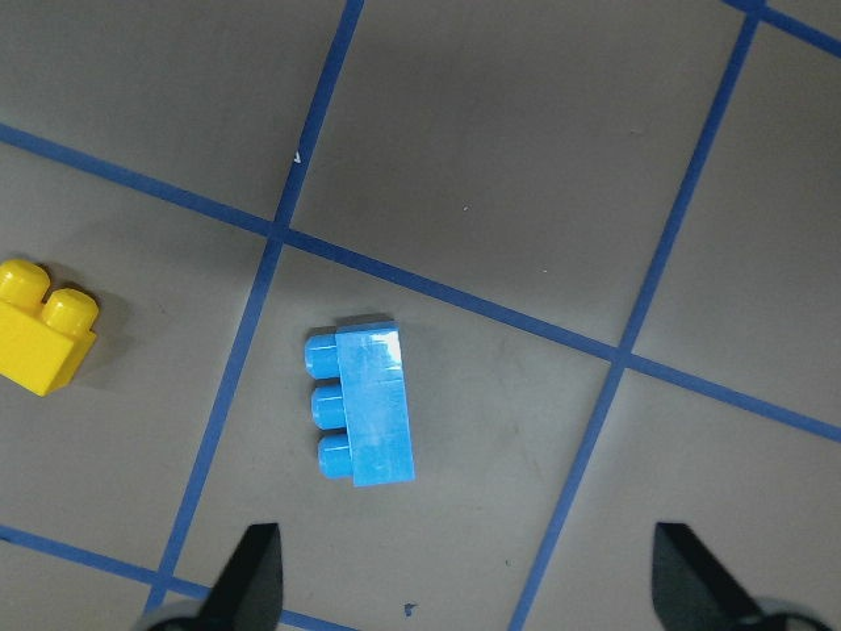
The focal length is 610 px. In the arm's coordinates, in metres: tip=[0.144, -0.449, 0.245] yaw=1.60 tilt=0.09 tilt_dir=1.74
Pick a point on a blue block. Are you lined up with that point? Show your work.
Blue block: pixel (365, 406)
Spot straight below the gripper: (414, 370)
Error right in the picture ~ -0.032 m
Error up in the picture ~ -0.015 m
Picture right, in the arm's axes = (cos(yaw), sin(yaw)) = (cos(1.60), sin(1.60)) = (-0.029, 1.000)
Picture up, in the arm's axes = (-sin(yaw), cos(yaw)) = (-1.000, -0.029)
Move = error right * picture right + error up * picture up = -0.032 * (-0.029, 1.000) + (-0.015) * (-1.000, -0.029) = (0.016, -0.032) m
Goal = tip + move = (0.144, -0.449) + (0.016, -0.032) = (0.160, -0.481) m
Length of the move = sqrt(0.016**2 + (-0.032)**2) = 0.036 m
Lined up (within 0.02 m)? 0.036 >= 0.02, so no
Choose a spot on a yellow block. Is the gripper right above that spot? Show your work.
Yellow block: pixel (47, 338)
Spot straight below the gripper: (414, 370)
Error right in the picture ~ -0.210 m
Error up in the picture ~ 0.033 m
Picture right, in the arm's axes = (cos(yaw), sin(yaw)) = (cos(1.60), sin(1.60)) = (-0.029, 1.000)
Picture up, in the arm's axes = (-sin(yaw), cos(yaw)) = (-1.000, -0.029)
Move = error right * picture right + error up * picture up = -0.210 * (-0.029, 1.000) + 0.033 * (-1.000, -0.029) = (-0.027, -0.211) m
Goal = tip + move = (0.144, -0.449) + (-0.027, -0.211) = (0.117, -0.660) m
Length of the move = sqrt((-0.027)**2 + (-0.211)**2) = 0.213 m
Lined up (within 0.02 m)? 0.213 >= 0.02, so no
